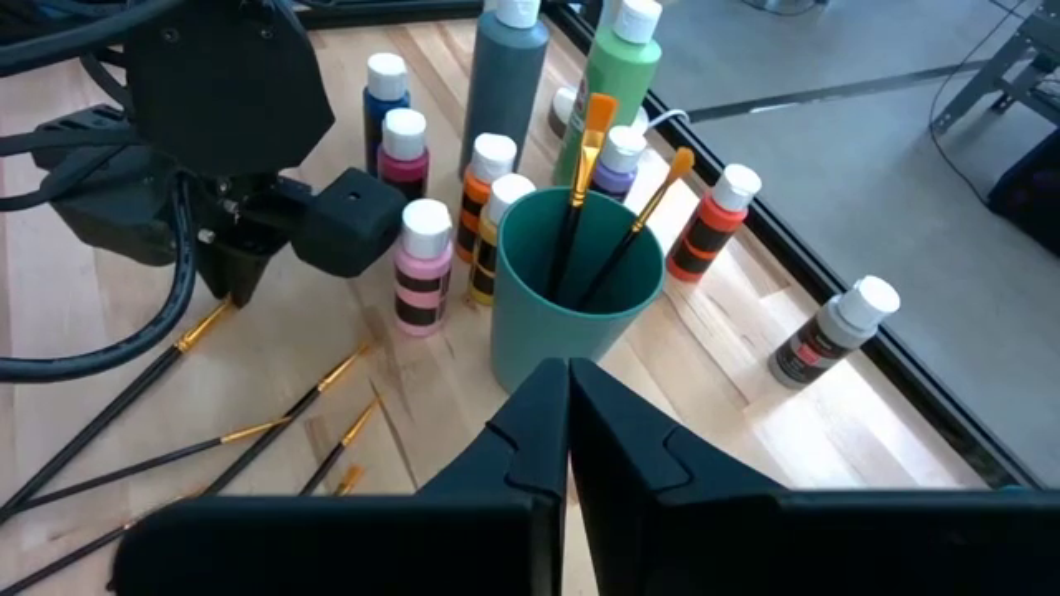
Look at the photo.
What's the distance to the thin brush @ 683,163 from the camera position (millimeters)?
Around 269 mm.
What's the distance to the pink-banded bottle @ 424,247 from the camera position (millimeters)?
Around 292 mm.
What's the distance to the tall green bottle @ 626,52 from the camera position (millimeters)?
Around 368 mm.
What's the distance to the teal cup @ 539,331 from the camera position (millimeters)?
Around 269 mm.
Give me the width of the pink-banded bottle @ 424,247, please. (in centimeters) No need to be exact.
I'd put it at 3 cm.
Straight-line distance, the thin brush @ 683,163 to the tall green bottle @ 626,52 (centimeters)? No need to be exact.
It's about 14 cm.
